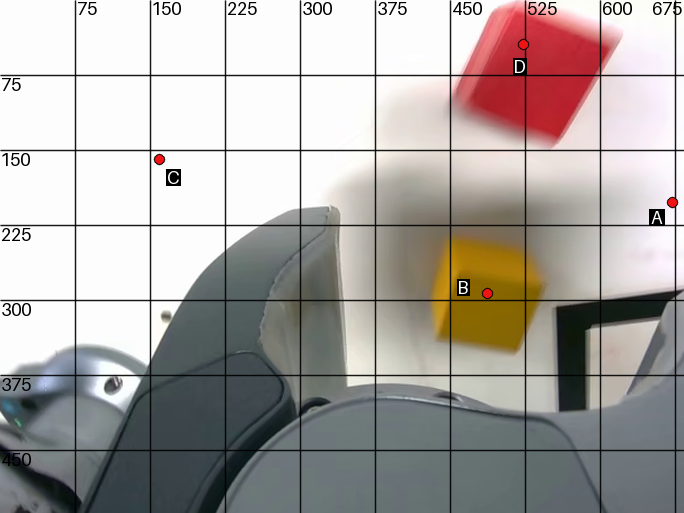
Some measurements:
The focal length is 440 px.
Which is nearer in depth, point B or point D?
point D
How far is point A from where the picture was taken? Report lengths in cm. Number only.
21.7
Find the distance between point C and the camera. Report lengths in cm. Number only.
23.3
